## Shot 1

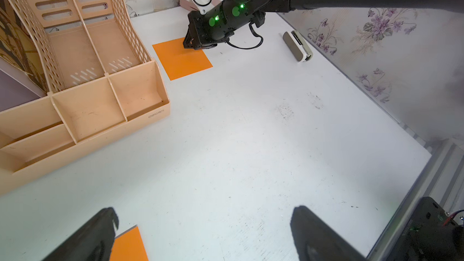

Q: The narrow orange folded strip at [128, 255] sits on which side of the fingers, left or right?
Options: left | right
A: left
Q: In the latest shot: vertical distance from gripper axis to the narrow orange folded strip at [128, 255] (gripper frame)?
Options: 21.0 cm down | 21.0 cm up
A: 21.0 cm down
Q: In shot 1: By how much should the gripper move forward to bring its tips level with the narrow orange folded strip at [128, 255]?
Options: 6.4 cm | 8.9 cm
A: 8.9 cm
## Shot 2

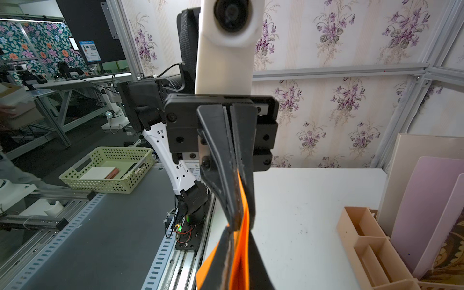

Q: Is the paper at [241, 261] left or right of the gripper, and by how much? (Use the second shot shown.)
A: 0.3 cm right
